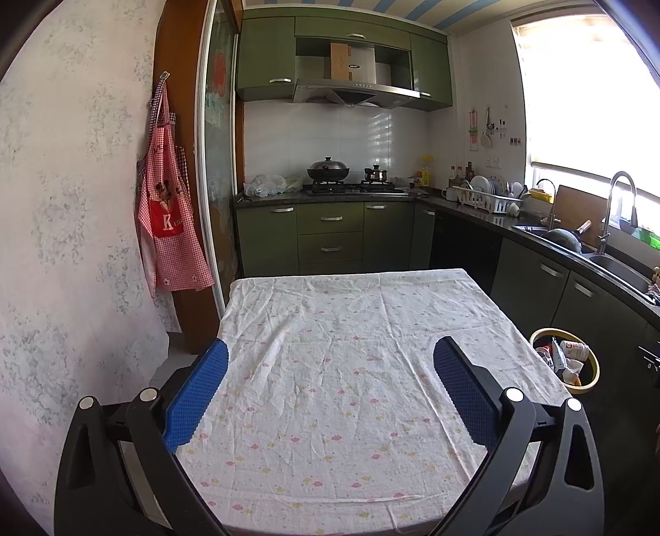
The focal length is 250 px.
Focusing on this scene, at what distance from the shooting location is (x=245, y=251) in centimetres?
169.3

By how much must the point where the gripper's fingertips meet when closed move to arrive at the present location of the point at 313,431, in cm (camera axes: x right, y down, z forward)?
(-1.6, 16.3, 13.8)

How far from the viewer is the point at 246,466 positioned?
0.710 feet

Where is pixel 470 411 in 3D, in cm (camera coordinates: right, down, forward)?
(5.2, 5.1, 7.2)

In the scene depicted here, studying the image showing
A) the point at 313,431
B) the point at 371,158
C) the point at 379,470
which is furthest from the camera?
the point at 371,158

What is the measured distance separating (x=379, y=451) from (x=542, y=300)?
37.96 inches

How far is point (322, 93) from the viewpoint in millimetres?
1594

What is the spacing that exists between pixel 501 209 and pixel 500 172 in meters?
0.413

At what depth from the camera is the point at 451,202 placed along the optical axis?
1561mm

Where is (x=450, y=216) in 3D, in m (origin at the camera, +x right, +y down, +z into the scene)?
(0.731, -0.329, 1.360)

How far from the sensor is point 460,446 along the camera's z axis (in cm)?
22.6

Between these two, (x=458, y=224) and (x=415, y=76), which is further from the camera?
(x=415, y=76)

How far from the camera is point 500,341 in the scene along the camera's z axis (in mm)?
398

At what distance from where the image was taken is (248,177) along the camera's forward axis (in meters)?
1.968

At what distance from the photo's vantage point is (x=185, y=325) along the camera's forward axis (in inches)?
47.81

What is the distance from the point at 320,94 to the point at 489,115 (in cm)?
132.1

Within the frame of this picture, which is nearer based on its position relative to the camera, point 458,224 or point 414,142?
point 458,224

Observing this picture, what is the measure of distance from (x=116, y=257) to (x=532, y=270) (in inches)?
65.13

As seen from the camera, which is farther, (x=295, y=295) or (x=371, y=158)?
(x=371, y=158)

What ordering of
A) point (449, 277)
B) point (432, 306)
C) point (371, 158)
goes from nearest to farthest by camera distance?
1. point (432, 306)
2. point (449, 277)
3. point (371, 158)

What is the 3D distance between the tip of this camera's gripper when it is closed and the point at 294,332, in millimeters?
341

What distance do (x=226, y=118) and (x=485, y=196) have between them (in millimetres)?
1716

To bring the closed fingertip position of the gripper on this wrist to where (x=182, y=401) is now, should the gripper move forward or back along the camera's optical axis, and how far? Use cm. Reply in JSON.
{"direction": "back", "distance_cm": 6.1}

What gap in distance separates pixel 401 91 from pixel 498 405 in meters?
2.015

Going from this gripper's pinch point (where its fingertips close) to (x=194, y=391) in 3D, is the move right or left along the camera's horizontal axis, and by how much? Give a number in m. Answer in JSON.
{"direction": "left", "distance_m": 0.050}

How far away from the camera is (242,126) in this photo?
1773mm

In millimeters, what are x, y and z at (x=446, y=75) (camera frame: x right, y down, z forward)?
(1031, -1687, 1512)
